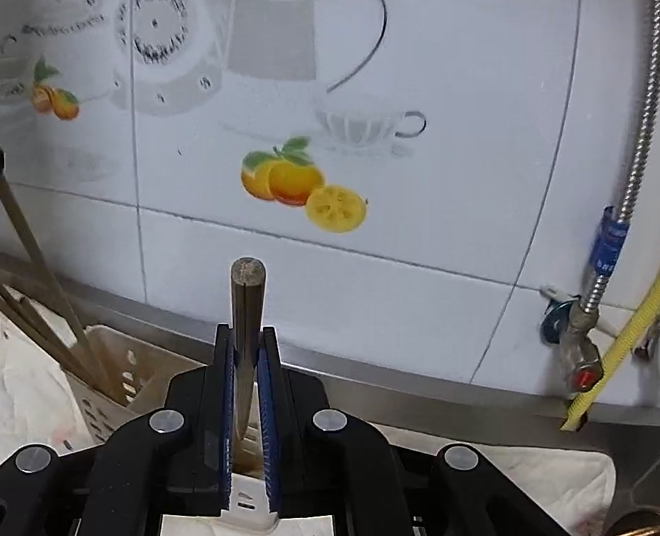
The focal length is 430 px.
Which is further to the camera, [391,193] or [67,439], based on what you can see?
[67,439]

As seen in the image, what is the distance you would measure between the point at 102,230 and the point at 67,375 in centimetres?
15.8

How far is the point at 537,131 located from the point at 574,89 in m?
0.04

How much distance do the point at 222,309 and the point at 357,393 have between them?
0.15 meters

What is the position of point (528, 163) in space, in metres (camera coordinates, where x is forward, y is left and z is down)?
(0.275, -0.144, -0.069)

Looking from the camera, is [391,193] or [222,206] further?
[222,206]

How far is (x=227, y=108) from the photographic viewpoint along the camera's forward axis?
29.3cm

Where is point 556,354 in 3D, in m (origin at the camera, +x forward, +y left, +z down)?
(0.349, -0.210, 0.081)

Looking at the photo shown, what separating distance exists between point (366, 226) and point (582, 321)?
18.7 centimetres

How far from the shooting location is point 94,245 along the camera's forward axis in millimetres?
386

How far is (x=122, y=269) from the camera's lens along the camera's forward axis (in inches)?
15.50

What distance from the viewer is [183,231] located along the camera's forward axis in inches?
14.00

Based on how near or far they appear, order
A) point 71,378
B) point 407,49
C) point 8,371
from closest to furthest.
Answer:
point 407,49 < point 71,378 < point 8,371

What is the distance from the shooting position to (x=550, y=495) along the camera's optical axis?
1.196 ft

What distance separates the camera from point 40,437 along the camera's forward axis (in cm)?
34.7

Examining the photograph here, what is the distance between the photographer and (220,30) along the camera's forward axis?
0.26 m

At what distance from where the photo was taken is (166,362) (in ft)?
1.05

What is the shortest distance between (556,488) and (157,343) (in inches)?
17.57

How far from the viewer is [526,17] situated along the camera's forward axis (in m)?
0.23

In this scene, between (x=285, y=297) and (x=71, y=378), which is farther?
(x=285, y=297)

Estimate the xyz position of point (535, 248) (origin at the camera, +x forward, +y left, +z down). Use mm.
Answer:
(305, -161, -12)

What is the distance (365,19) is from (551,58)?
0.13 m

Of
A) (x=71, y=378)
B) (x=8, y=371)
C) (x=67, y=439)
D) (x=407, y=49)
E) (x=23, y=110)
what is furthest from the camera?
(x=8, y=371)
